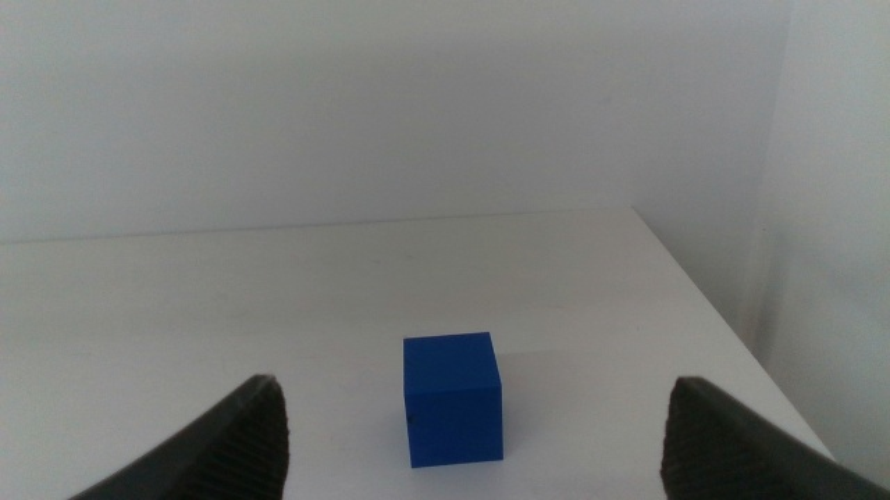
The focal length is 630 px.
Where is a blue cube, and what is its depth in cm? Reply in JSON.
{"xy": [452, 396], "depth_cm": 31.4}
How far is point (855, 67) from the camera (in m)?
0.493
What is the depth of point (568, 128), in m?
0.623
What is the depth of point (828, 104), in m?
0.530
